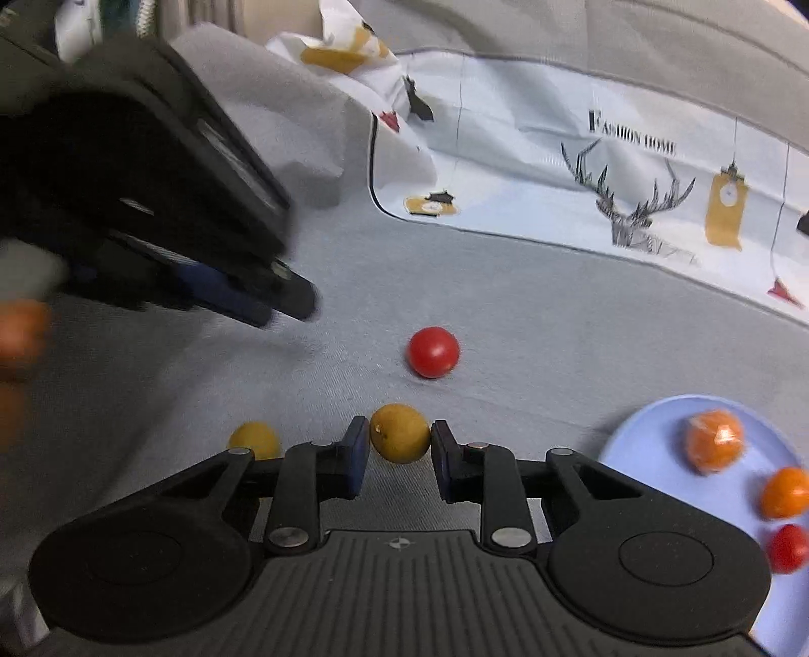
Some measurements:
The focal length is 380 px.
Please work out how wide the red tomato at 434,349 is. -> 3.1 centimeters
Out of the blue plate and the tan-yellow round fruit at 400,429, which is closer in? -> the tan-yellow round fruit
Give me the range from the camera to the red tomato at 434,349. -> 22.4 centimeters
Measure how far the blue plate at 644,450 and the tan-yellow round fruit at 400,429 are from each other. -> 15.4 centimeters
